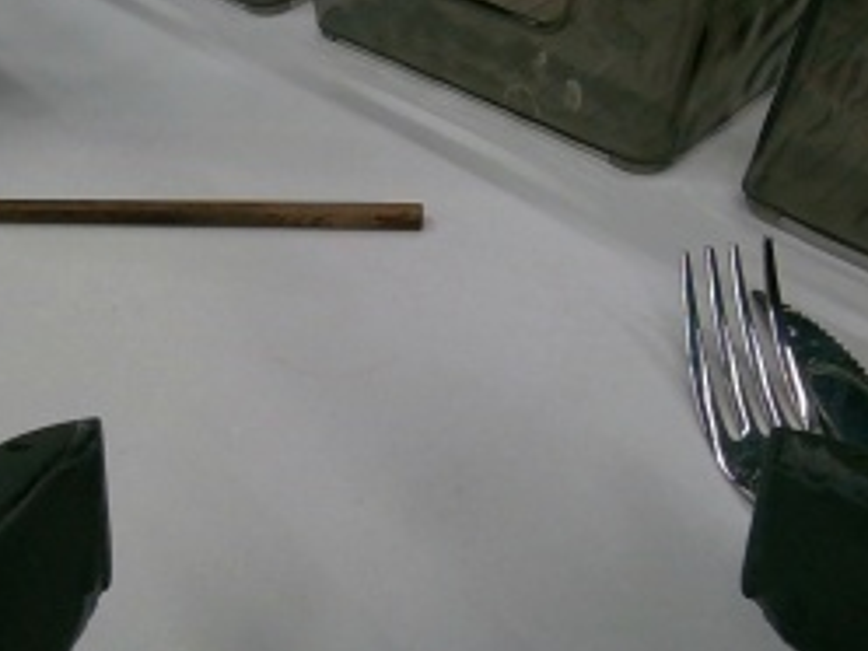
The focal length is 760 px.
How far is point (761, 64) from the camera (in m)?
0.215
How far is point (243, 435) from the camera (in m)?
0.168
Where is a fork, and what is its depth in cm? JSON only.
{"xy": [750, 390], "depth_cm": 16.2}
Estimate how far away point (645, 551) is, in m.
0.142
